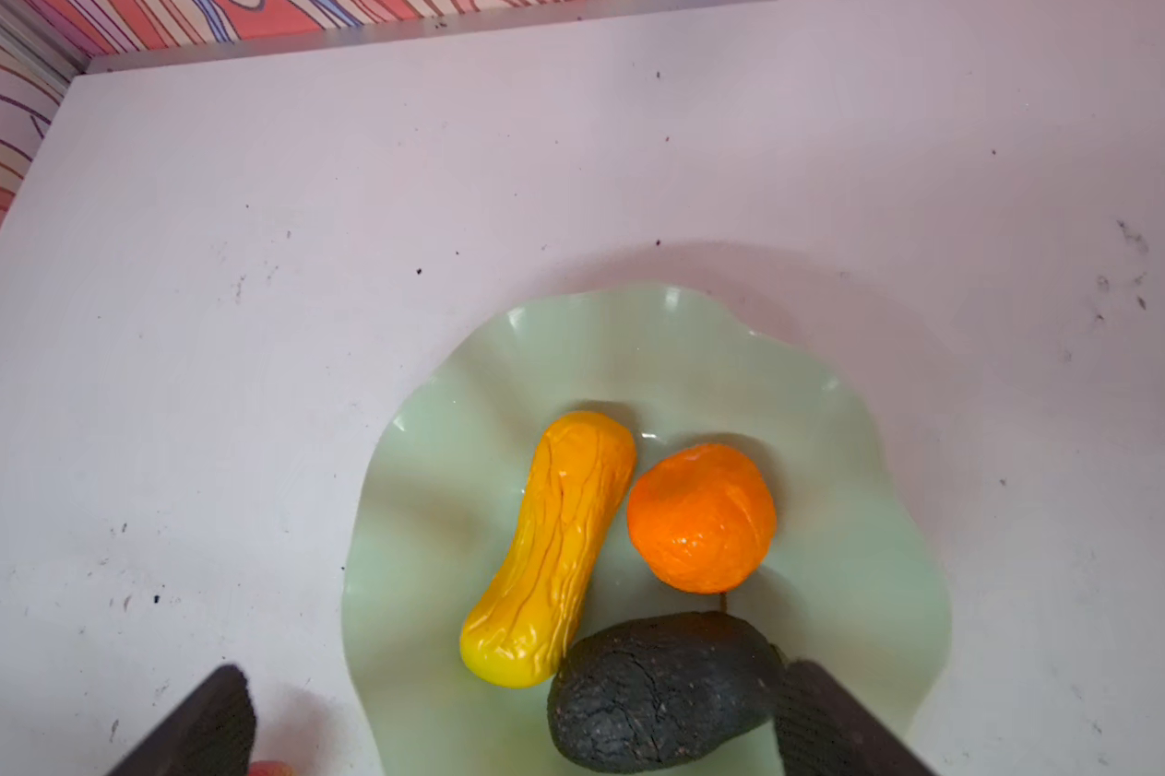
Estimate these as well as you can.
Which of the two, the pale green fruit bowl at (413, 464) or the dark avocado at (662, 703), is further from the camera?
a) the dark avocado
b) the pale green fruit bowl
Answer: b)
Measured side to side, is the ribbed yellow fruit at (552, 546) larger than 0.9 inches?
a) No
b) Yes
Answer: b)
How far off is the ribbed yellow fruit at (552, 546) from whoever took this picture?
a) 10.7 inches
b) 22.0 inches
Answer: a)
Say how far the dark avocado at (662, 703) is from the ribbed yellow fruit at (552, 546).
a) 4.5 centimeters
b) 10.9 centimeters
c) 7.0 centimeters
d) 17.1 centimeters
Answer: c)
